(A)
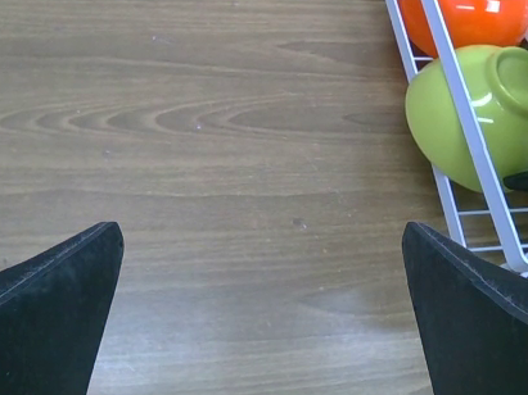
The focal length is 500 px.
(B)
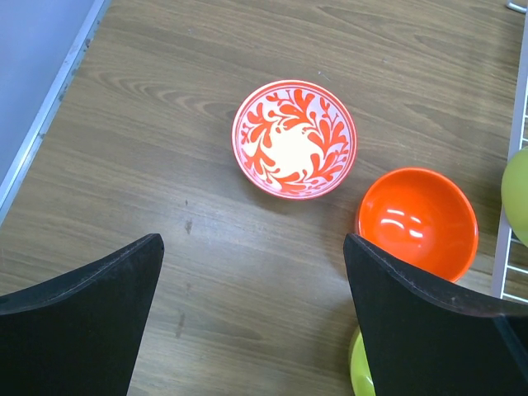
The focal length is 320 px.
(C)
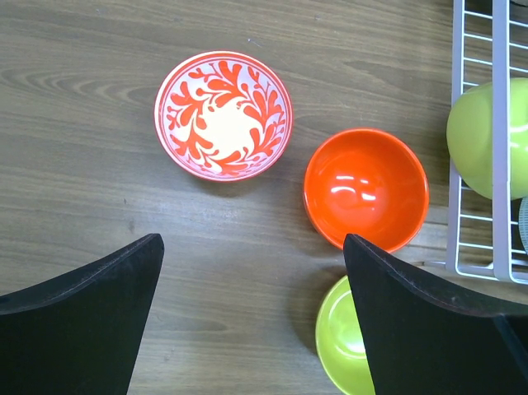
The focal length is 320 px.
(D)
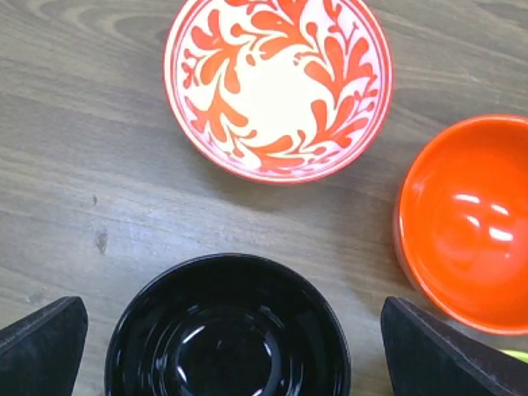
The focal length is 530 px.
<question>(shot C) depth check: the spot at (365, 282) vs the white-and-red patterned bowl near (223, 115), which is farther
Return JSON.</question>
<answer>{"estimate": "white-and-red patterned bowl near (223, 115)"}</answer>
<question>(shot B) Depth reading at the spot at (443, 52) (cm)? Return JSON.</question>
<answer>{"estimate_cm": 39.1}</answer>
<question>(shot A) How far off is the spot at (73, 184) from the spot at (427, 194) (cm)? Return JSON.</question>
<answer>{"estimate_cm": 26.8}</answer>
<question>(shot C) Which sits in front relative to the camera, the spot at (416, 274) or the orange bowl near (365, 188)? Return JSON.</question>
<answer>{"estimate": "spot at (416, 274)"}</answer>
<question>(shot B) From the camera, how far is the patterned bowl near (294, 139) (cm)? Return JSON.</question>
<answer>{"estimate_cm": 33.6}</answer>
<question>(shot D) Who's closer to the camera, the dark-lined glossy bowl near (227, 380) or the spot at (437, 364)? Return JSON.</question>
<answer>{"estimate": "spot at (437, 364)"}</answer>
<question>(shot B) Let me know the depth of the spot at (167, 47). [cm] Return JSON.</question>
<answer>{"estimate_cm": 36.2}</answer>
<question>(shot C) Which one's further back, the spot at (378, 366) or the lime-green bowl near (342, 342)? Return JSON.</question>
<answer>{"estimate": "lime-green bowl near (342, 342)"}</answer>
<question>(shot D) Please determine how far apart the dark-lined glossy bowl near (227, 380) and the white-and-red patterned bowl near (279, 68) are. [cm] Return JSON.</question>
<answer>{"estimate_cm": 17.7}</answer>
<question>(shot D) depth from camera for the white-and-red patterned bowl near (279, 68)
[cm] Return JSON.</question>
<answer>{"estimate_cm": 31.1}</answer>
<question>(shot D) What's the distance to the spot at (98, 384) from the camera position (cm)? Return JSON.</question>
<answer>{"estimate_cm": 28.4}</answer>
